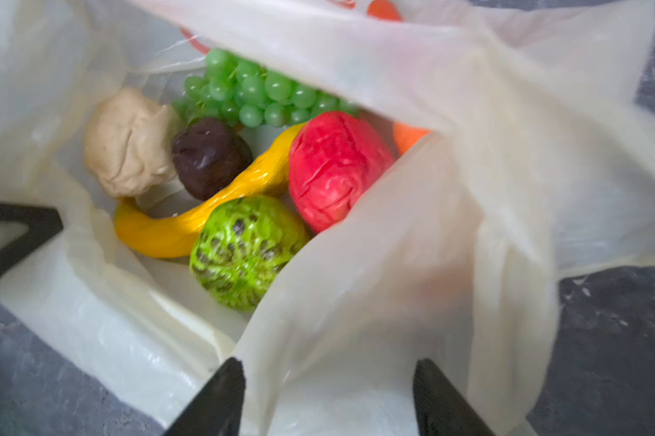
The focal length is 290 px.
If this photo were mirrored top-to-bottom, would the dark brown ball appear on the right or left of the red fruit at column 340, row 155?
left
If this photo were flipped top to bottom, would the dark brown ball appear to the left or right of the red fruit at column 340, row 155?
left
